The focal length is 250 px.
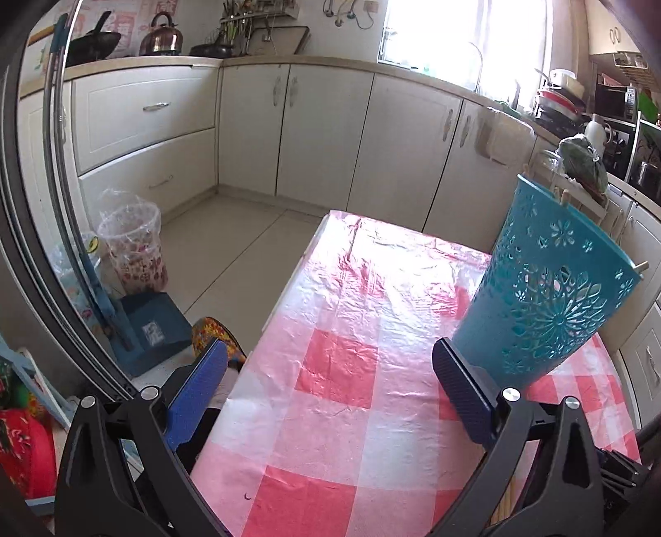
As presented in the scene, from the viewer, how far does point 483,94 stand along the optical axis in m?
1.074

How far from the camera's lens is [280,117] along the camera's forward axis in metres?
0.991

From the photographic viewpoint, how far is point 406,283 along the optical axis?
0.880 feet

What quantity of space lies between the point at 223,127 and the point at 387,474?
4.576ft

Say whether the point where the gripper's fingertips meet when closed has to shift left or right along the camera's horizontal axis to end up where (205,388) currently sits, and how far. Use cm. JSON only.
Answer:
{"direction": "left", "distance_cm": 4.9}

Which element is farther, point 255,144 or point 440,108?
point 255,144

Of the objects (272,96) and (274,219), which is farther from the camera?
(274,219)

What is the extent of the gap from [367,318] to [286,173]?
107.9 cm

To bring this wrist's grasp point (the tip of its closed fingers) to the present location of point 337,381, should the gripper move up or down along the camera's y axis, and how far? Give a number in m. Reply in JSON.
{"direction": "down", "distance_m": 0.045}

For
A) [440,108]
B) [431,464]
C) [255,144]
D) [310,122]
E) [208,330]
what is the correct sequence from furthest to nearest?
1. [255,144]
2. [310,122]
3. [440,108]
4. [208,330]
5. [431,464]

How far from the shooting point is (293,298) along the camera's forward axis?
0.216 metres

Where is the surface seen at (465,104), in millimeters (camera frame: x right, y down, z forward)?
(544, -651, 746)

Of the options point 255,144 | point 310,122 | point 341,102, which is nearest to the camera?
point 341,102

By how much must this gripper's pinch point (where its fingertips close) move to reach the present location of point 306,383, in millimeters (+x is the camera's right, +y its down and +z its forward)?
(-15, 44, 31)

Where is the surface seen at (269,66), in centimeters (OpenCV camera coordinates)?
(-26.3, -89.8, 84.8)

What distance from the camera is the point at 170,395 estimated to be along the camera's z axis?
64mm

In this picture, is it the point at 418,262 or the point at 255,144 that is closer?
the point at 418,262

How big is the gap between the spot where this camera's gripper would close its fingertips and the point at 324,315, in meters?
0.082

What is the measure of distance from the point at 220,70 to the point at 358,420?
1409 millimetres

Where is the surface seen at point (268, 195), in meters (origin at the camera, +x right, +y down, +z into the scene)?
(-0.308, -0.375, 1.245)

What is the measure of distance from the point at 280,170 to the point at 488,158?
3.080ft

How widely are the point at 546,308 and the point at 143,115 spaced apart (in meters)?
1.144

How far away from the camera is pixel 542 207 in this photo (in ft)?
0.352

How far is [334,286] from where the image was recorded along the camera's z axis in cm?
24.2

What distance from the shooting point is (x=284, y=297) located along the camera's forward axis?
0.213m

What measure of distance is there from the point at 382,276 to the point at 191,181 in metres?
1.173

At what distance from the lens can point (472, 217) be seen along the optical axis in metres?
1.003
